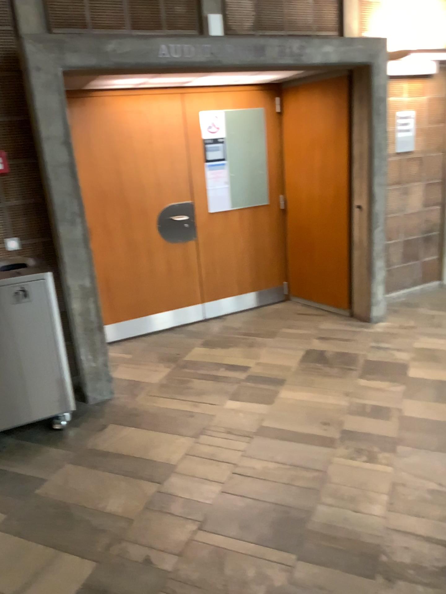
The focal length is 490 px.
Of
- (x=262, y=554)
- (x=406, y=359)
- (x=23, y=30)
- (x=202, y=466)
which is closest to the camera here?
(x=262, y=554)

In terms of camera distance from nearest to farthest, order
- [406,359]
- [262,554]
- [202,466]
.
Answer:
[262,554] < [202,466] < [406,359]

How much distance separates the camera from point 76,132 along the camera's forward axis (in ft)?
12.5

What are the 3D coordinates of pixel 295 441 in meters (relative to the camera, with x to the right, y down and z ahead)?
(0.40, 0.83, 2.70)

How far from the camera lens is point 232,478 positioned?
8.00ft

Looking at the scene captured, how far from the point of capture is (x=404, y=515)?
2102 millimetres

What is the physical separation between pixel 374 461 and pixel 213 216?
2732mm

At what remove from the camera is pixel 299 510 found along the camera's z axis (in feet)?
7.15

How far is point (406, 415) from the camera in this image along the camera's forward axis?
9.28 feet

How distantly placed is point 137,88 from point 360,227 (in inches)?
84.9

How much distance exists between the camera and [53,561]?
202 cm

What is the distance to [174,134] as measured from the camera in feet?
13.8

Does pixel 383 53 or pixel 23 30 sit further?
pixel 383 53

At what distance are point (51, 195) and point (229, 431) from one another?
1767mm

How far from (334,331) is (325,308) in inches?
20.5

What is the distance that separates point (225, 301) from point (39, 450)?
242 centimetres

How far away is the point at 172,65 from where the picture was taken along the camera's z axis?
308 centimetres

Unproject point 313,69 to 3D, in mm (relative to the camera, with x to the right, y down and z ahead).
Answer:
(677, -1633, 3619)

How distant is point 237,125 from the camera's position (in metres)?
4.45

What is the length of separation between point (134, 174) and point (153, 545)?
295cm

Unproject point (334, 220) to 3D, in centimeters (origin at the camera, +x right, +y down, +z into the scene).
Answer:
(99, -62, 431)

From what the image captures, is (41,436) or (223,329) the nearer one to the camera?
(41,436)

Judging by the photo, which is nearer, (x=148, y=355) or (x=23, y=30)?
(x=23, y=30)
